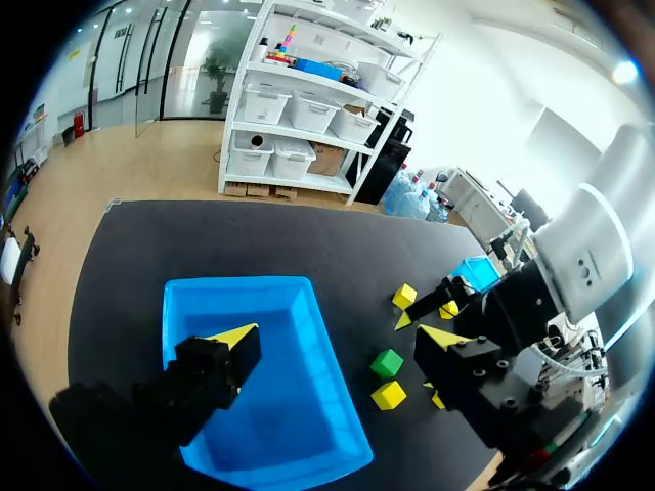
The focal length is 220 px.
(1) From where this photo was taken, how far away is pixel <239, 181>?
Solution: The z-distance from the camera to pixel <239, 181> is 1.41 m.
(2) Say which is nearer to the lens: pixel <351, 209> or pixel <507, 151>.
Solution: Comparing pixel <351, 209> and pixel <507, 151>, the smaller distance from the camera belongs to pixel <351, 209>.
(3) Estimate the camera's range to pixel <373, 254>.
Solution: Seen from the camera, pixel <373, 254> lies at a depth of 0.45 m.
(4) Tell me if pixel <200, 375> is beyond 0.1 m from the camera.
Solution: No
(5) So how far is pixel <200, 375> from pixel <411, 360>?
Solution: The real-world distance between pixel <200, 375> and pixel <411, 360> is approximately 0.34 m.
